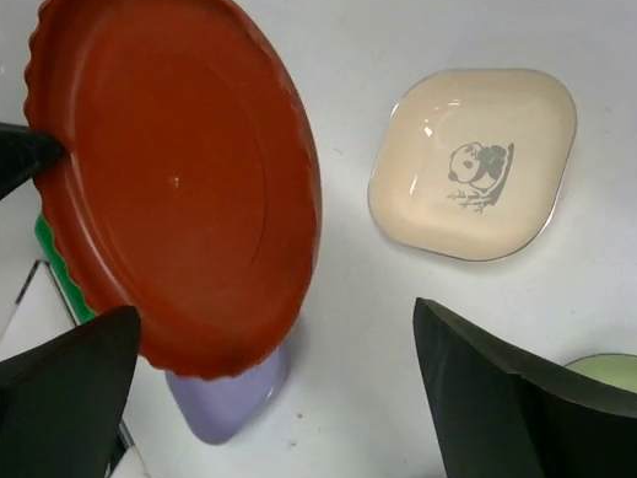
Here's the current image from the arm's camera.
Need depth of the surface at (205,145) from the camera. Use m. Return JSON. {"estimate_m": 0.192}
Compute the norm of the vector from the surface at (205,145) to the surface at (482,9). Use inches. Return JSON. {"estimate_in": 13.1}
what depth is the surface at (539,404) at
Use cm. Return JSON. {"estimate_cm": 7.6}
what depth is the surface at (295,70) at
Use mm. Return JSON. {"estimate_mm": 538}
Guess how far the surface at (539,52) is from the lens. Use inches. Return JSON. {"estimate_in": 15.2}
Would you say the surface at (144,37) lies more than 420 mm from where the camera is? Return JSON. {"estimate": false}
